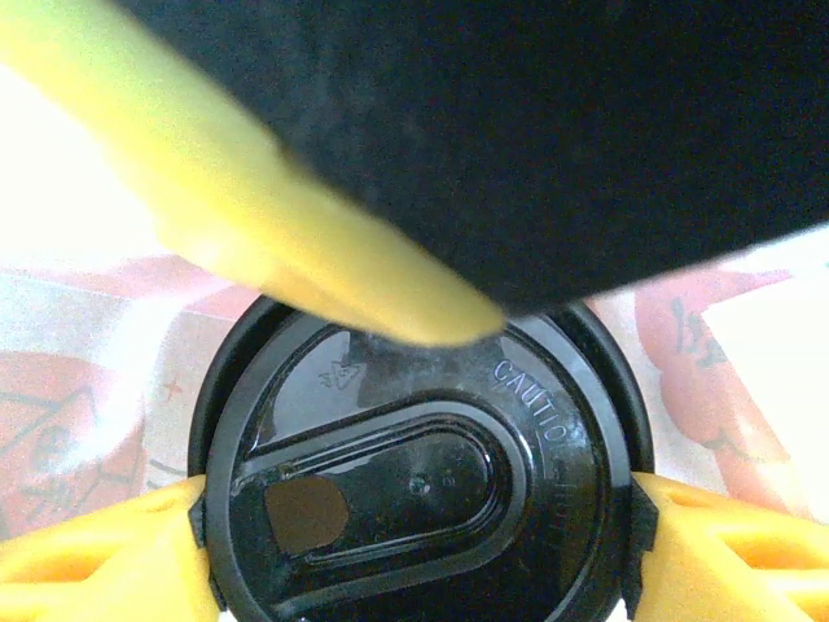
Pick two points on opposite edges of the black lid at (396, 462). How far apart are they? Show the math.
Real size ~ 8.1 cm
Opposite edges: (191, 462), (650, 462)
Size in the image = 650 - 191 = 459 px
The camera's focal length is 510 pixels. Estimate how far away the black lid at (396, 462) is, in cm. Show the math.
Distance = focal length * real size / size in the image = 510 * 8.1 / 459 = 9.0 cm
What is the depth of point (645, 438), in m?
0.090
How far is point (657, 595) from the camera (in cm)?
7.5
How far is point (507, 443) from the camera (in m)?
0.085
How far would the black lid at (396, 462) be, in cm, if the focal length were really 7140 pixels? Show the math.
Distance = focal length * real size / size in the image = 7140 * 8.1 / 459 = 126.0 cm
